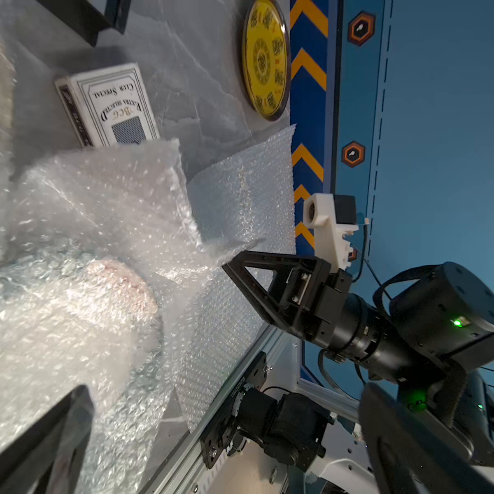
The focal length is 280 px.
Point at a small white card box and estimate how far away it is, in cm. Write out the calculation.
Location: (110, 107)
Edge pixels: (71, 119), (148, 97)
Apparent span = sqrt((148 - 71)**2 + (119 - 97)**2) = 80 px
Real span ~ 6.4 cm
Distance from the camera = focal length * real span / apparent span = 280 * 6.4 / 80 = 22.4 cm
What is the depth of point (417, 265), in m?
0.543
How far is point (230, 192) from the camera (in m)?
0.378
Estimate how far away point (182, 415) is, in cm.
36.7
